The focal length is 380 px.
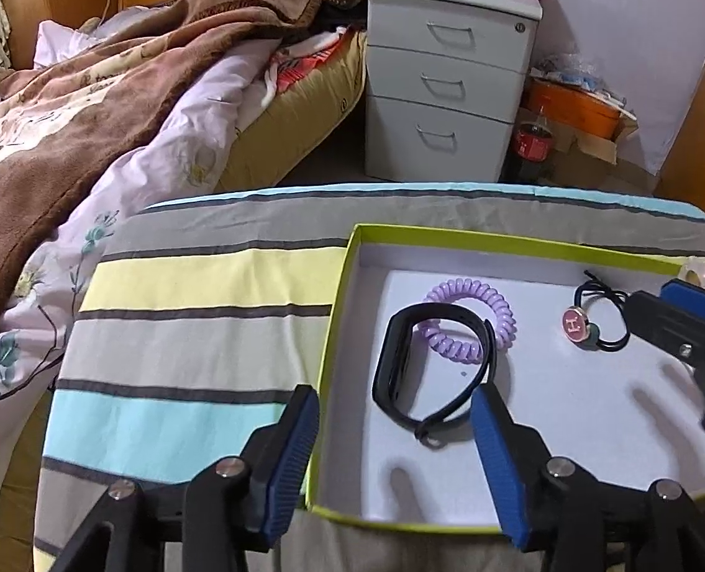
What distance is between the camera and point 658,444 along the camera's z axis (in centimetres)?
14.7

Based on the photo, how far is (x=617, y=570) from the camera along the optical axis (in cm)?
11.0

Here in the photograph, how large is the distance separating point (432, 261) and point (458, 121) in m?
0.787

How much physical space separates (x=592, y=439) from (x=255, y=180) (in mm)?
650

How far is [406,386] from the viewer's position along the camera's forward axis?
18.0 cm

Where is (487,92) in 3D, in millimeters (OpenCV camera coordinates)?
(305, -459, 771)

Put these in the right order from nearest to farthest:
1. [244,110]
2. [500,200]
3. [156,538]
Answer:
[156,538]
[500,200]
[244,110]

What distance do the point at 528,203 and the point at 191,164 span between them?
41.5cm

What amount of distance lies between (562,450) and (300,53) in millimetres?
883

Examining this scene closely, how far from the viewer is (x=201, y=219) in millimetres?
266

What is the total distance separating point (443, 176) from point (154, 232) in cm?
88.6

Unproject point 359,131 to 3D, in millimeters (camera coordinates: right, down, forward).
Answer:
(14, -487, 1139)

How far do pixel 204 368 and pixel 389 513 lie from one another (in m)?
0.119

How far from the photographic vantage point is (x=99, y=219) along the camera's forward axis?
365 millimetres

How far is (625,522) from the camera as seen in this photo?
0.053 m

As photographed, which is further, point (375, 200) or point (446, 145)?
point (446, 145)

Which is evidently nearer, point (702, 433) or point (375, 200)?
point (702, 433)

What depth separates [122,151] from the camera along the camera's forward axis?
44.2 centimetres

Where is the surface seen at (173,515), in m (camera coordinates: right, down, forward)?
(-0.041, 0.050, 0.067)

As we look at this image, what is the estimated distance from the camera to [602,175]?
968 mm

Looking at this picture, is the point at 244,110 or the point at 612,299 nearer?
the point at 612,299

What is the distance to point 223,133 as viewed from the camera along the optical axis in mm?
506

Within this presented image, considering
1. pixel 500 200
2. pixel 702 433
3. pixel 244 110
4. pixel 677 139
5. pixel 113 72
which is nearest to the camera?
pixel 702 433
